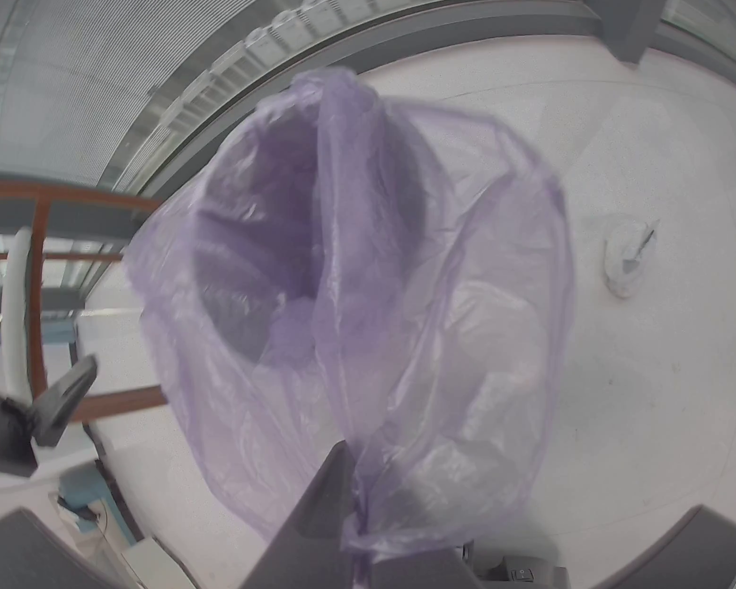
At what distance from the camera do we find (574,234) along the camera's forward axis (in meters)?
0.287

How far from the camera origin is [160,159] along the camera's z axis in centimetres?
55.4

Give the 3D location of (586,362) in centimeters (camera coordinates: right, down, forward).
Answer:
(31.1, 8.9, 27.0)

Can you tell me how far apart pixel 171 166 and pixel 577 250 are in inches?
38.06

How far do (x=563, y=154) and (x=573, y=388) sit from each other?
0.347 m

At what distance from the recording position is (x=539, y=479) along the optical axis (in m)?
0.274

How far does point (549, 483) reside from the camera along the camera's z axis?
266mm

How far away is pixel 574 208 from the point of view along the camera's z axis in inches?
11.25

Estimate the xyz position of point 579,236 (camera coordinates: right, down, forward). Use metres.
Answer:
(0.299, -0.088, 0.283)

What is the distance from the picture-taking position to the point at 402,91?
1.259 feet

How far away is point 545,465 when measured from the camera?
27.4 centimetres

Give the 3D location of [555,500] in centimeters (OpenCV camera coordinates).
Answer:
(31.0, 32.3, 25.6)

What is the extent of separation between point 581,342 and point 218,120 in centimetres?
86.4

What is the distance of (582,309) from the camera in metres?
0.277

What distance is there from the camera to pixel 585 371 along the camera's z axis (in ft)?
0.882
